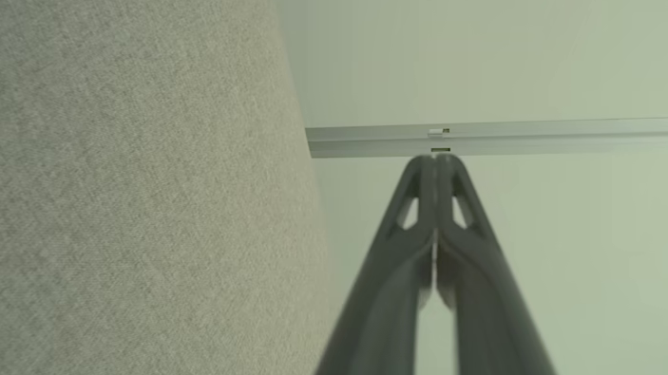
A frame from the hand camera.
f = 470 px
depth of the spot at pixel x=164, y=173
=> 24 cm
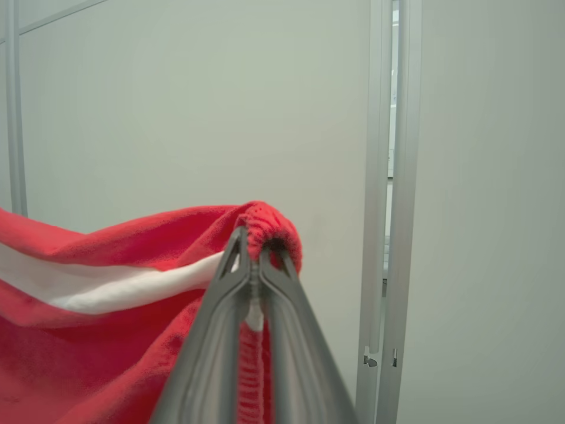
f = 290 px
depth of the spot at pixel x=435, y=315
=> 52 cm
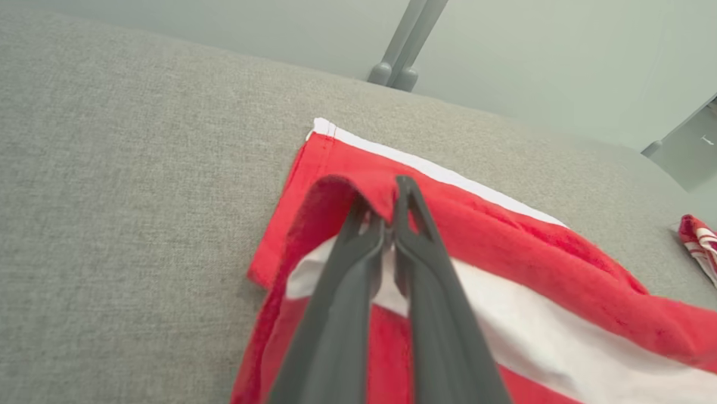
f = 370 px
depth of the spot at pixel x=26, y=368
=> 14 cm
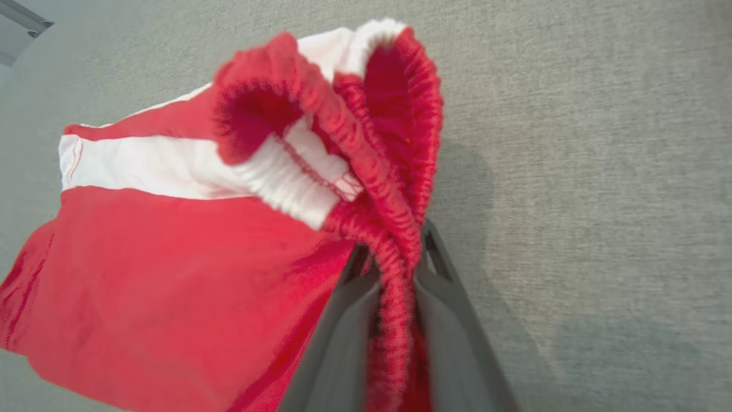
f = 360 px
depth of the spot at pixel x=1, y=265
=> 32 cm
